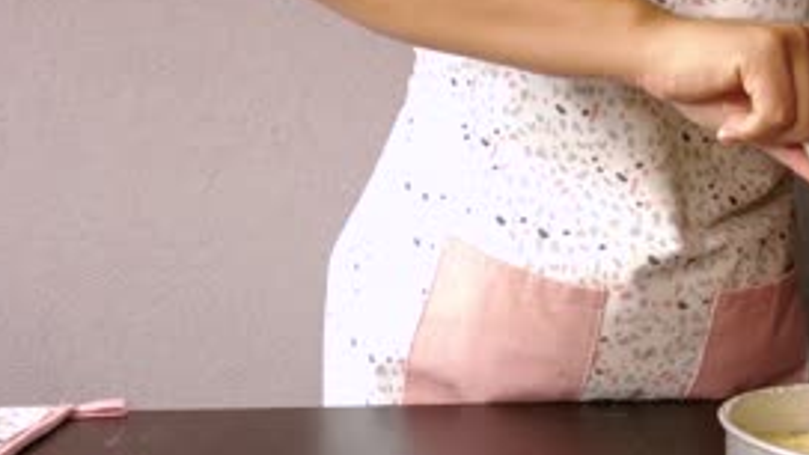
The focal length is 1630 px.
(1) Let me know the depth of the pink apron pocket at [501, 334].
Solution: approx. 131 centimeters
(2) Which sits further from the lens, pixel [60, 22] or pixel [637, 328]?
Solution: pixel [60, 22]
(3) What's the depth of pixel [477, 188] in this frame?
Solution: approx. 134 centimeters
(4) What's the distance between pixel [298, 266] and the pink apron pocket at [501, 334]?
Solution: approx. 61 centimeters
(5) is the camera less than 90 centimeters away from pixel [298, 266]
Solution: no
